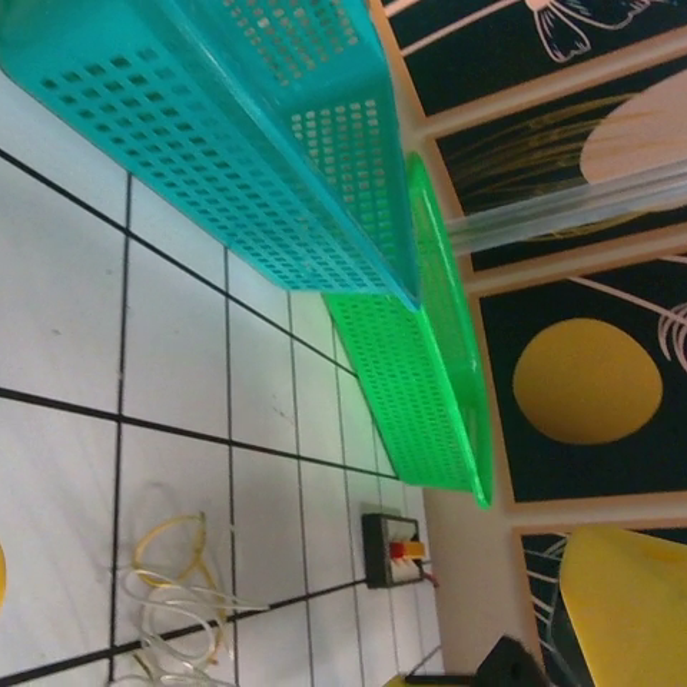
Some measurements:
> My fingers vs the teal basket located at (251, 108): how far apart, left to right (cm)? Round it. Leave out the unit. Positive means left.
+1
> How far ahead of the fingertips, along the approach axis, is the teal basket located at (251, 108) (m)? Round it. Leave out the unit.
0.16
